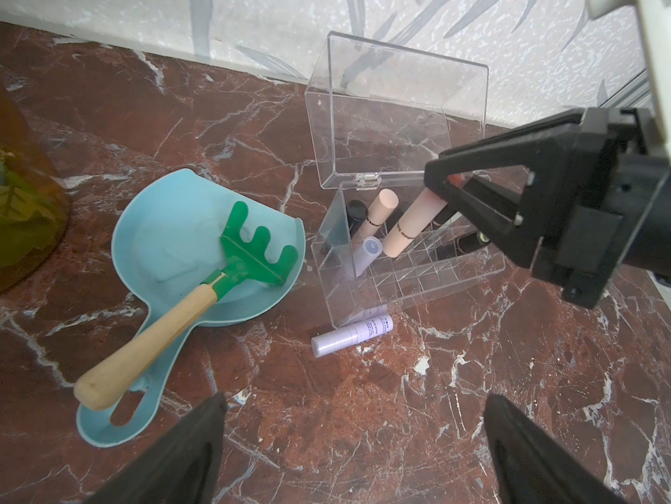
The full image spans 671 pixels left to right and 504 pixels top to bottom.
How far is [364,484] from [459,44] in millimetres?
557

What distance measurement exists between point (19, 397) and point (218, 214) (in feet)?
0.571

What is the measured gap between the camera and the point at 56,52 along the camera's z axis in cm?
30.1

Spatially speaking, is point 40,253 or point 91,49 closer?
point 40,253

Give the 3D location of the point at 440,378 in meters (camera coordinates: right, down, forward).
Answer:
(0.110, 0.123, 0.287)

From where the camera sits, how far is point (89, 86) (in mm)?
298

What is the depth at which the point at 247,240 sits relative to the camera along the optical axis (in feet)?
0.918

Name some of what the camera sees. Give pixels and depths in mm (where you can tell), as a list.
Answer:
- pale pink lipstick [413,223]: 210 mm
- clear organizer [409,286]
- green rake [257,253]: 261 mm
- teal scoop [161,227]: 260 mm

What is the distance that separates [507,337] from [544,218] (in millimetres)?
260

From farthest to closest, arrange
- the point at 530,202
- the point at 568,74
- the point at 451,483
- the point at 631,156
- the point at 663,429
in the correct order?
the point at 568,74 → the point at 663,429 → the point at 451,483 → the point at 530,202 → the point at 631,156

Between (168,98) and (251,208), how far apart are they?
0.154m

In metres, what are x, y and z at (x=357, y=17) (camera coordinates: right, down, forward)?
(0.031, -0.298, 0.379)

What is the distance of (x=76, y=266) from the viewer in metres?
0.232

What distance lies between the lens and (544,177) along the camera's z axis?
0.126 m

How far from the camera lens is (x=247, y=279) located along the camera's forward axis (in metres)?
0.263

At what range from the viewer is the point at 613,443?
32.3cm

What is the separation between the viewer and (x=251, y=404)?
229mm

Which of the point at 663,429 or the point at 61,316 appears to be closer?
the point at 61,316
